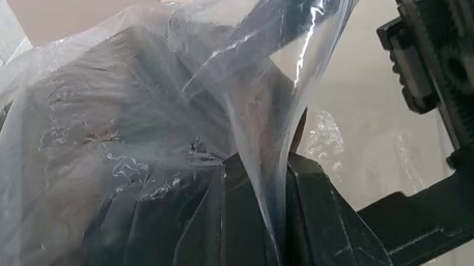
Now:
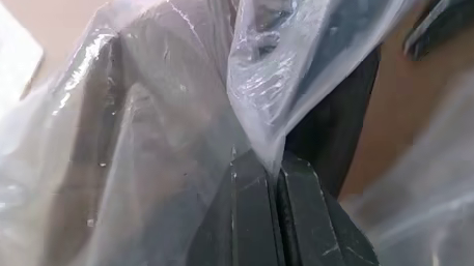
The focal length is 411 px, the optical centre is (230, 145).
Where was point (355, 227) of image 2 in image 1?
on the gripper
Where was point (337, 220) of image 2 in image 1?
on the gripper
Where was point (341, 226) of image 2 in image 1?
on the gripper
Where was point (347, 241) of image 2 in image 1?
on the gripper
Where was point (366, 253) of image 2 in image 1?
on the gripper
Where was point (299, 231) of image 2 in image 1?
on the gripper
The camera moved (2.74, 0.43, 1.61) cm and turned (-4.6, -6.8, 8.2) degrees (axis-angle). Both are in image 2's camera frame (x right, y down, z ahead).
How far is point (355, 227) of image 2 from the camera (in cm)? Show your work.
Same point in image 1: it moves with the camera, so can't triangulate
Estimated depth ≈ 7.0 cm
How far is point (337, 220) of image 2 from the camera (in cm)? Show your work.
Same point in image 1: it moves with the camera, so can't triangulate
Estimated depth ≈ 7.0 cm
